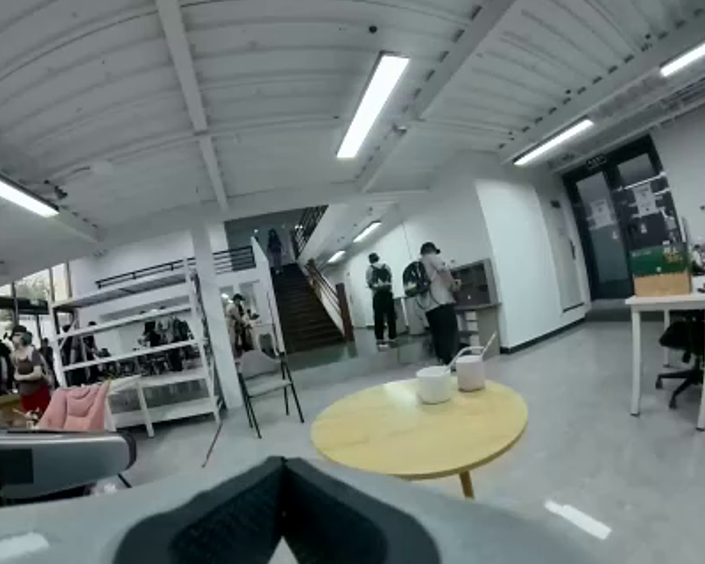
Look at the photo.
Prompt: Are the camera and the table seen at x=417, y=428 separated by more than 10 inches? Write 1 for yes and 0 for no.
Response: 1

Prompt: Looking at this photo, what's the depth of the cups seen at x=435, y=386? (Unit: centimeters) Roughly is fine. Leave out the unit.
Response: 80

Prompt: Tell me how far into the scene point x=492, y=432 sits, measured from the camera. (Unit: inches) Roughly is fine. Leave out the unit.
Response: 22

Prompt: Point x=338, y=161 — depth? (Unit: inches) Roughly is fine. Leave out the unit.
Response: 148

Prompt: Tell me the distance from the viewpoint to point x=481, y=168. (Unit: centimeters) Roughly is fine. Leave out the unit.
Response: 419

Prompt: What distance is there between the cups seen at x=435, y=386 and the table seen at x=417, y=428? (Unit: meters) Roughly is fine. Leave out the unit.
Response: 0.17

